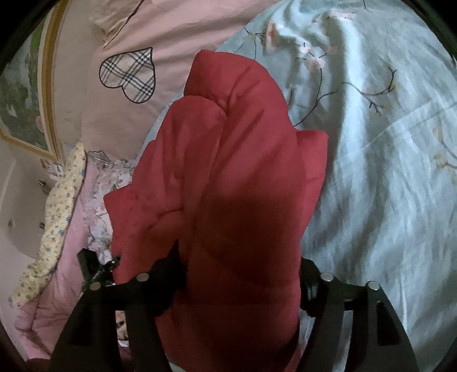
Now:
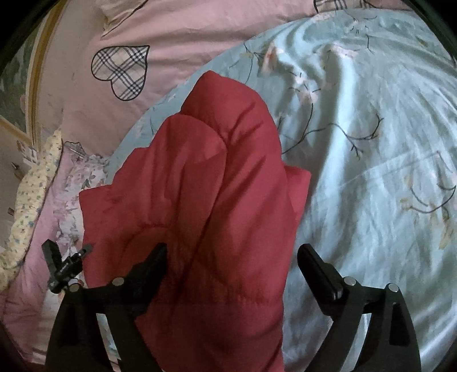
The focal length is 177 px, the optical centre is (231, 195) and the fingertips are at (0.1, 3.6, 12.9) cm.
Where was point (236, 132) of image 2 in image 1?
[232, 96]
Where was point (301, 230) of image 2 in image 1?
[326, 202]
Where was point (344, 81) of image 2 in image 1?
[348, 40]
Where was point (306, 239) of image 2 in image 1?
[332, 213]
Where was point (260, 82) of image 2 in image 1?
[267, 61]
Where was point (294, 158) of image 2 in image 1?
[310, 125]
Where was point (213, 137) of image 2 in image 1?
[212, 107]
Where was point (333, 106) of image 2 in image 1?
[342, 65]
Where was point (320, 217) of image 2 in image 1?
[346, 185]
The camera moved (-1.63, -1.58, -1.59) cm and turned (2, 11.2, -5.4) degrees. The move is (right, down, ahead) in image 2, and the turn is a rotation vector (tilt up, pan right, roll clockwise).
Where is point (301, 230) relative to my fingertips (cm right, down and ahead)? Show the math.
In image 1: (326, 202)
Lens distortion: too large to triangulate
Depth: about 14.8 cm
Right of the camera: about 6.3 cm
Down from the camera: about 3.1 cm
Offset = (right, down, depth) - fingertips = (6.3, 3.1, 14.8) - (0.1, 3.6, 12.9) = (6.2, -0.5, 1.9) cm
Is that point where the fingertips would close? no
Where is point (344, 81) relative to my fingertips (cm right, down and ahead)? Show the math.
In image 1: (348, 40)
Lens distortion: too large to triangulate
Depth: about 15.4 cm
Right of the camera: about 14.4 cm
Down from the camera: about -14.6 cm
Offset = (right, down, depth) - fingertips = (14.4, -14.6, 15.4) - (0.1, 3.6, 12.9) = (14.3, -18.2, 2.5) cm
Is that point where the fingertips would close? no
